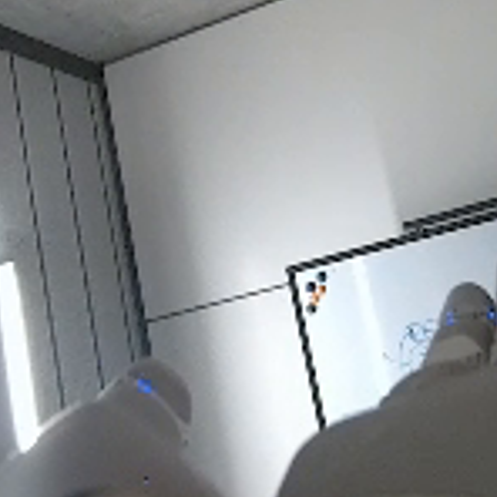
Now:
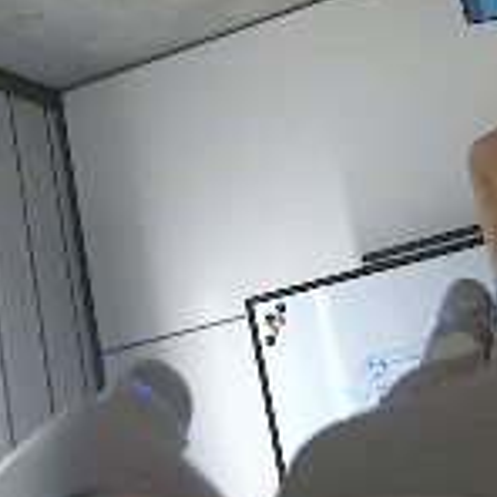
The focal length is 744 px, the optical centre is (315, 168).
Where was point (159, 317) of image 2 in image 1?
[202, 286]
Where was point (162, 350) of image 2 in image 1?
[202, 320]
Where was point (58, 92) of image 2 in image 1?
[100, 65]
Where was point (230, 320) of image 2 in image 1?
[270, 289]
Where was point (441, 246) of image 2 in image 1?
[484, 213]
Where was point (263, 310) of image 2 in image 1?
[304, 278]
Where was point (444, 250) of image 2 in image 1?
[488, 216]
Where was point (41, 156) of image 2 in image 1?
[85, 128]
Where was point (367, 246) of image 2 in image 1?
[408, 214]
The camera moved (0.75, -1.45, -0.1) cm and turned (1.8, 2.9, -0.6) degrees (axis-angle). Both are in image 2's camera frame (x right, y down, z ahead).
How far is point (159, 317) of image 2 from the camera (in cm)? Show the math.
Same point in image 1: (202, 286)
Lens distortion: small, but non-square pixels can throw off triangulation
Estimated depth ≈ 248.6 cm
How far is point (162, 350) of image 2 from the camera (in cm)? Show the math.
Same point in image 1: (202, 320)
Lens distortion: small, but non-square pixels can throw off triangulation
Estimated depth ≈ 246.6 cm
